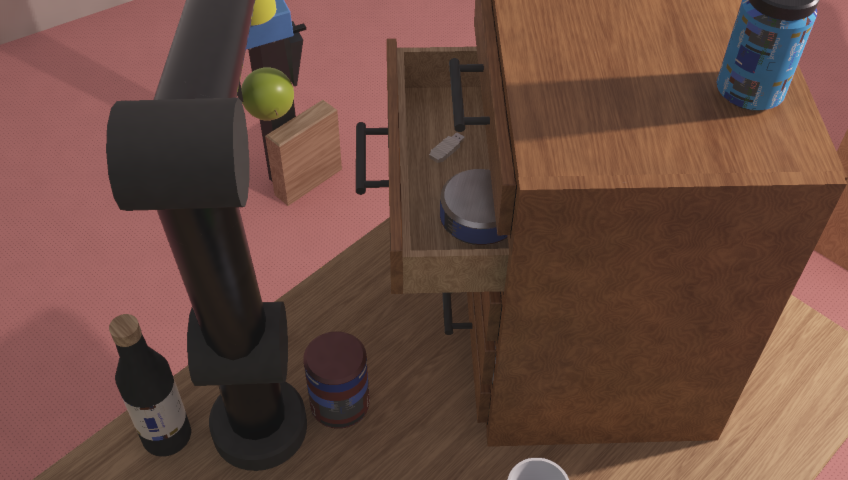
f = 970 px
> So how far away from us is the USB stick seen at (x=446, y=148) in this picture (mm)? Number only.
1094
> I'm trying to figure out if point (x=383, y=120) or the can seen at (x=470, y=208) is closer to the camera. Which?
can seen at (x=470, y=208)
> Distance from camera: which is greater, point (x=755, y=140) or the bottle seen at (x=148, y=390)?
bottle seen at (x=148, y=390)
> Now find how far the bottle seen at (x=148, y=390) is from the USB stick seen at (x=446, y=148). Give it in mm. Number only.
424
